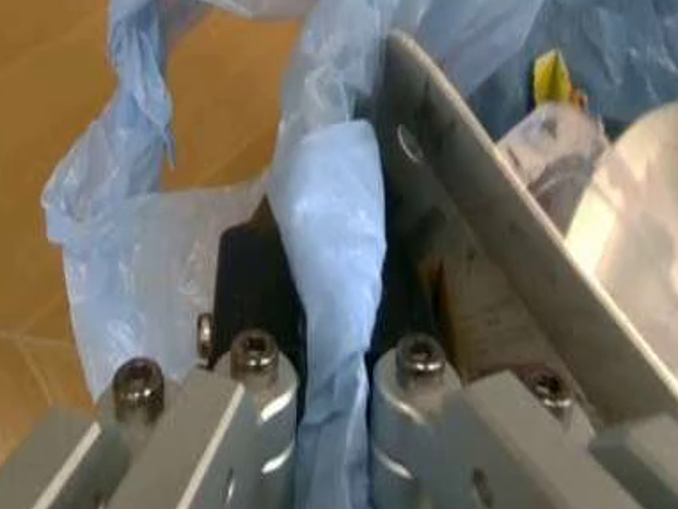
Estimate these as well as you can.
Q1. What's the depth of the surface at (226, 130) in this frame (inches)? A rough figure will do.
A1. 17 in

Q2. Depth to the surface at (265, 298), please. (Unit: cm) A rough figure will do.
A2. 11 cm

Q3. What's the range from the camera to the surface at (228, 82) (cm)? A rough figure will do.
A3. 46 cm

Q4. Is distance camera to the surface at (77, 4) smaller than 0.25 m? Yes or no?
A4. No

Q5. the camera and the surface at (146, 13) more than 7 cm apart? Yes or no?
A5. Yes

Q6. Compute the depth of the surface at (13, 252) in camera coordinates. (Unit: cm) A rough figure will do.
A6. 35 cm

